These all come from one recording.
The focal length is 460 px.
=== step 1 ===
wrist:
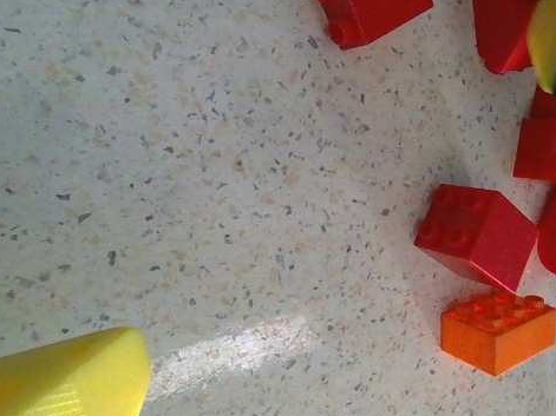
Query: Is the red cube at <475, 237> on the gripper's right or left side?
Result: Right
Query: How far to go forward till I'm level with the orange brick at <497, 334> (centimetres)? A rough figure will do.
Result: 8 centimetres
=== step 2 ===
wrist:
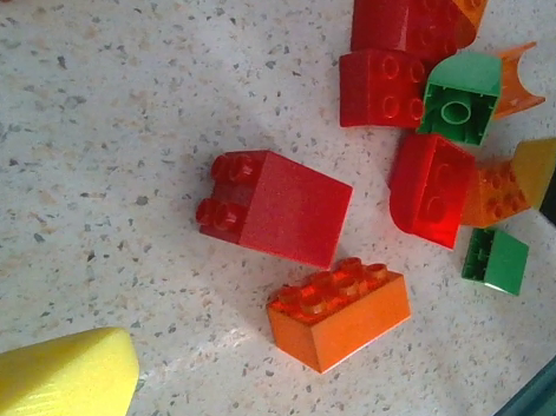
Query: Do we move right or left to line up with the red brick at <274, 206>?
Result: Left
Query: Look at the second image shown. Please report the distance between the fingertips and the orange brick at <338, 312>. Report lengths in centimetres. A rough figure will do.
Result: 7 centimetres
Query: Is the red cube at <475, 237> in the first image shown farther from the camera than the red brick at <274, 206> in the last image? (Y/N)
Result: Y
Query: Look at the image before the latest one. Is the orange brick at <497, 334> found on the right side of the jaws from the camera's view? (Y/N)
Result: Y
